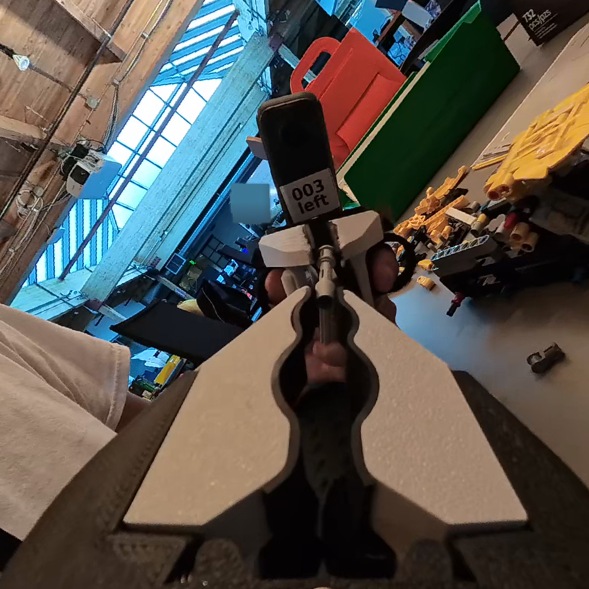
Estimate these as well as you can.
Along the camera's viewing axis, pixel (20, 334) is 364 millimeters out.
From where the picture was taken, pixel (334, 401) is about 316 millimeters away.
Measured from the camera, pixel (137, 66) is 5003 millimeters away.
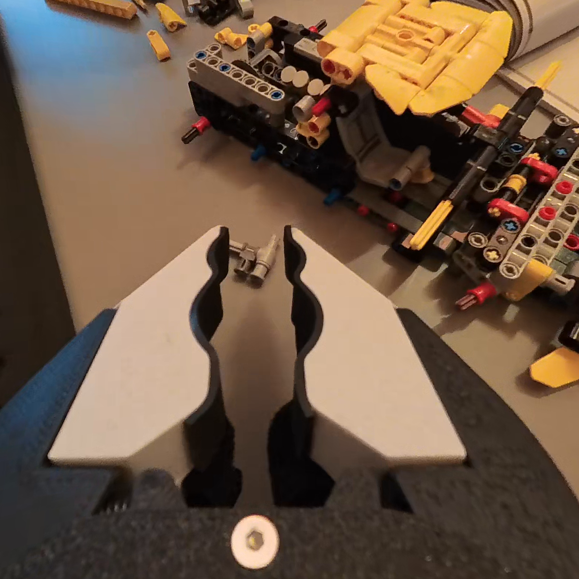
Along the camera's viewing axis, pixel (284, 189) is 204 millimeters out.
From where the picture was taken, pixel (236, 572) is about 48 millimeters away.
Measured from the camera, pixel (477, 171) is 153 millimeters away.
